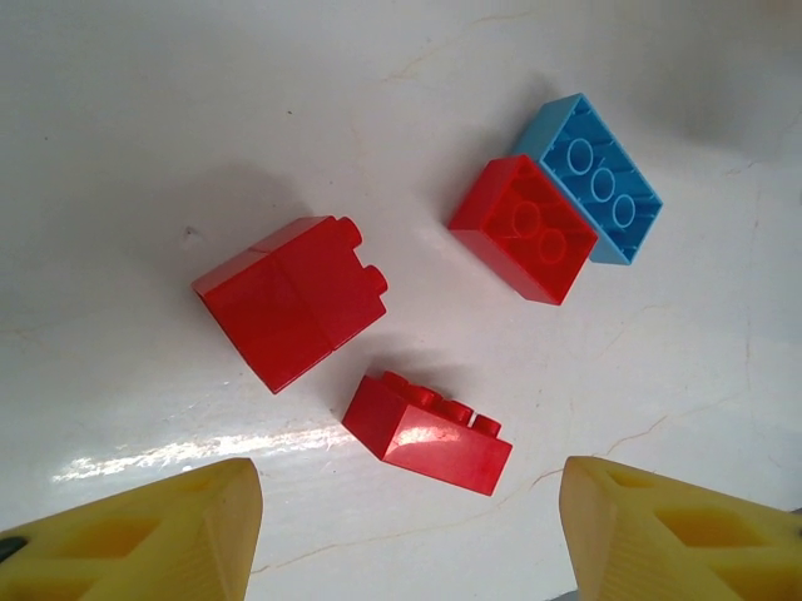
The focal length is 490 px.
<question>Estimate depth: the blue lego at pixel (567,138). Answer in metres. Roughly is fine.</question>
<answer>0.19 metres</answer>
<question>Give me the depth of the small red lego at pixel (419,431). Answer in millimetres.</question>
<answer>150 millimetres</answer>
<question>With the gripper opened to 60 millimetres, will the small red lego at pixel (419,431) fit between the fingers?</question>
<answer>yes</answer>
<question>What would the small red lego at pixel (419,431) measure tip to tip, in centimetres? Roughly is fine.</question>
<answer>6 centimetres</answer>
